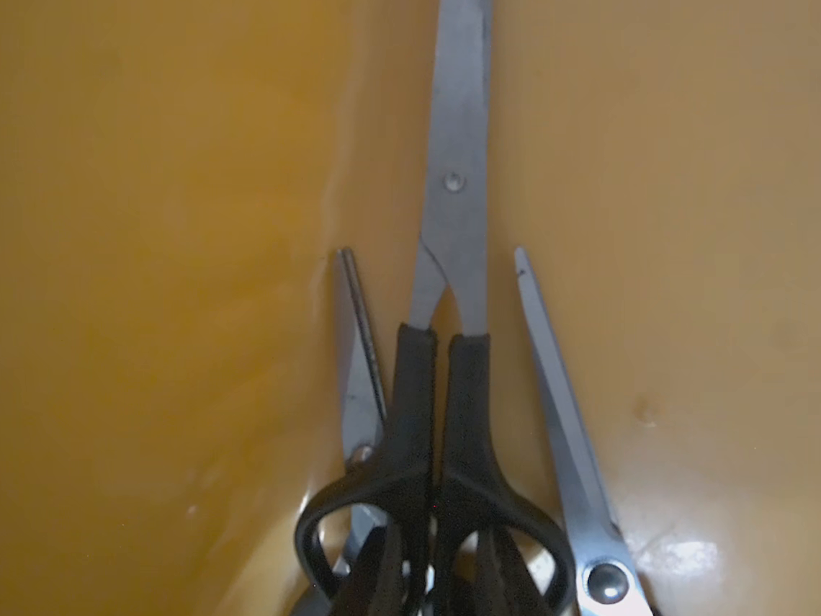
Query: What's the spacing between the jaw tips and the long scissors located at (x=456, y=175)?
Result: 66 millimetres
